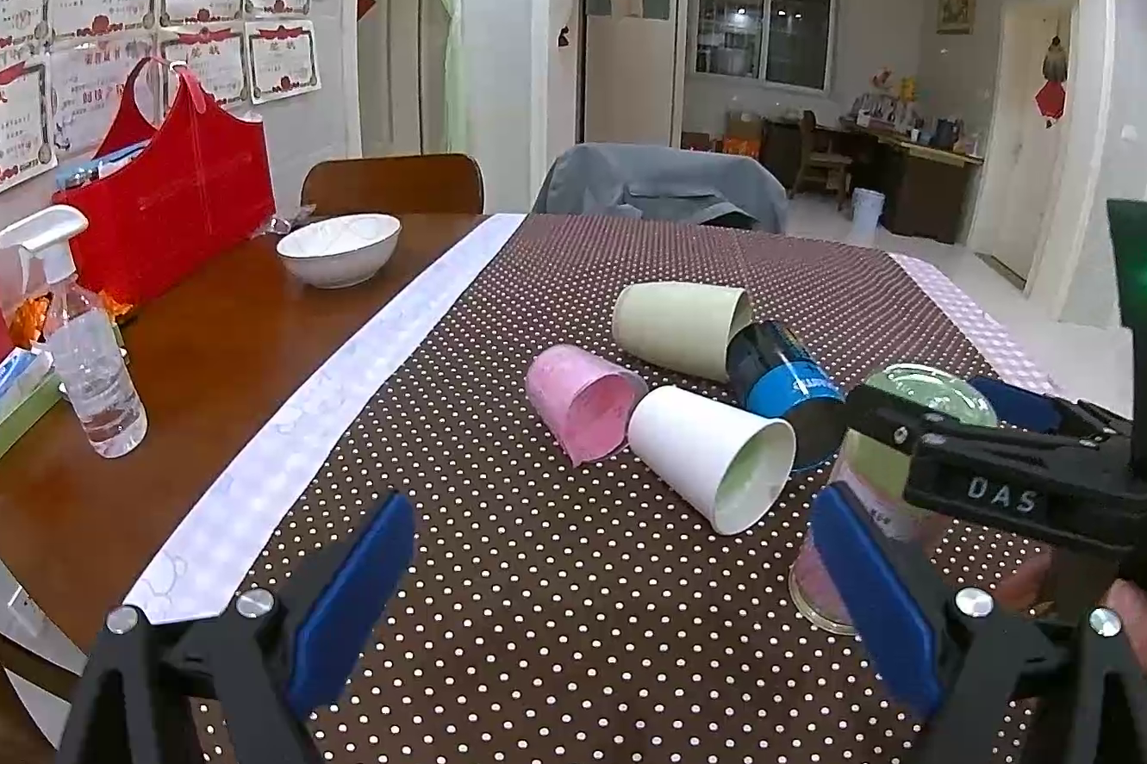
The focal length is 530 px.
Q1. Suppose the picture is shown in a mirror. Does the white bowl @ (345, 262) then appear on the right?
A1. yes

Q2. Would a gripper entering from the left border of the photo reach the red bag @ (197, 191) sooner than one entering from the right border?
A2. yes

